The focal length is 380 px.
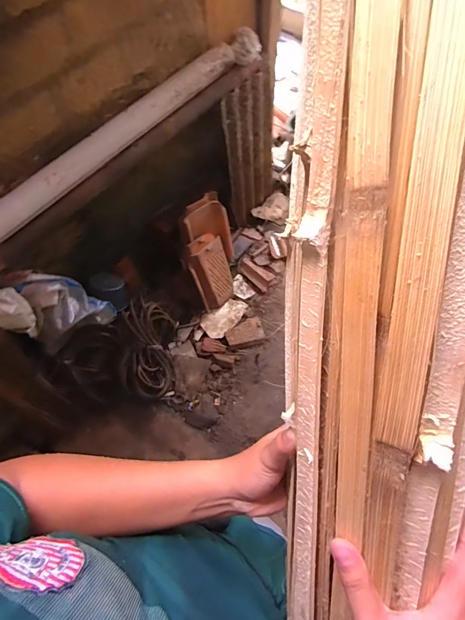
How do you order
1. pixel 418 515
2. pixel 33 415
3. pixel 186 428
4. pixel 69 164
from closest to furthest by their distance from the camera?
pixel 418 515, pixel 69 164, pixel 33 415, pixel 186 428

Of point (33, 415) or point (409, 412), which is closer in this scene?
point (409, 412)

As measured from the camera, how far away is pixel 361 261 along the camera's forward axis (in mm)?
210

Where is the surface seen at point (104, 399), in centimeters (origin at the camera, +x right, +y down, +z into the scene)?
(-52.5, 36.9, 154.3)

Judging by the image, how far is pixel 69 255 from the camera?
1386 millimetres

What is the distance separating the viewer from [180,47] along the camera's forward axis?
1.272 meters

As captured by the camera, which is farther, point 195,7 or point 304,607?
point 195,7

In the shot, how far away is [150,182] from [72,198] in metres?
0.424

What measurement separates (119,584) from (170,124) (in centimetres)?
139.8

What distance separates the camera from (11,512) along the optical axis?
1.022ft

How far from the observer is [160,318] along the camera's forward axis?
5.304 ft

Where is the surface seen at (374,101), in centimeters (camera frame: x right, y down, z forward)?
(7.2, -10.5, 19.0)

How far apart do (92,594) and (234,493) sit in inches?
6.86

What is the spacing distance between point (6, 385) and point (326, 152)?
1.454 m

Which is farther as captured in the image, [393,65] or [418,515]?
[418,515]

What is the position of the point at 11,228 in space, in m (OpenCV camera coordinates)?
(-0.630, -0.232, 1.073)

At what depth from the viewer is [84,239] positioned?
1455 millimetres

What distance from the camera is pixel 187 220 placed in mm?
1588

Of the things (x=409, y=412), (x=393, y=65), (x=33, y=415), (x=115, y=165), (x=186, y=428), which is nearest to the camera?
(x=393, y=65)

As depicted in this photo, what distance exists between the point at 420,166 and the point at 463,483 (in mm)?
215

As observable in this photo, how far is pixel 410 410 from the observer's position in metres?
0.211

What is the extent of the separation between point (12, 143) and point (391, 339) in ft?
3.950

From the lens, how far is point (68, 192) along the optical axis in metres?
1.162
